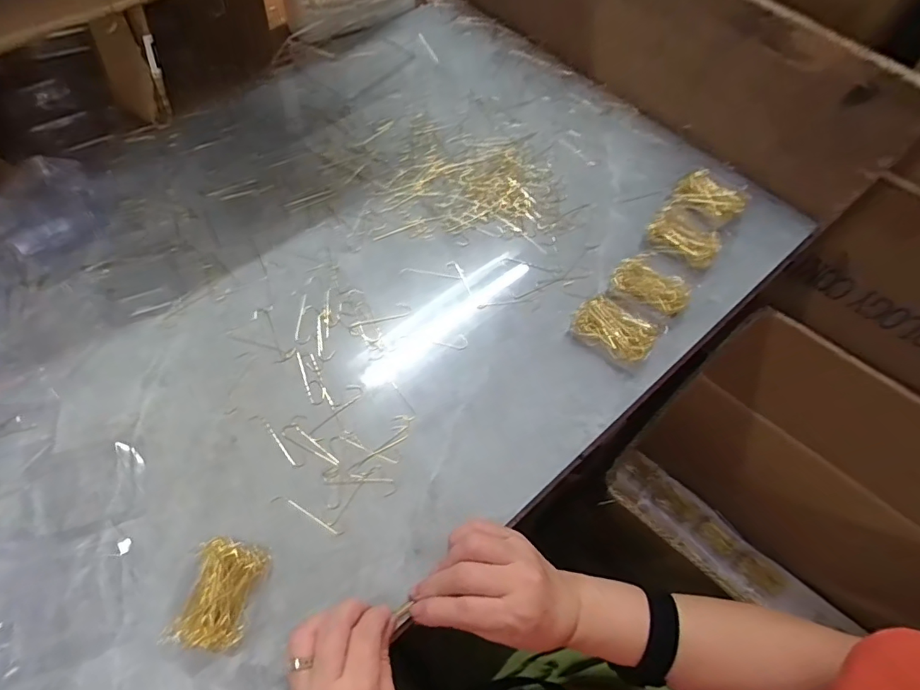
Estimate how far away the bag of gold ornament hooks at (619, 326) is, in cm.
46.5
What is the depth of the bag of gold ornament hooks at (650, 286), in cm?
48.4
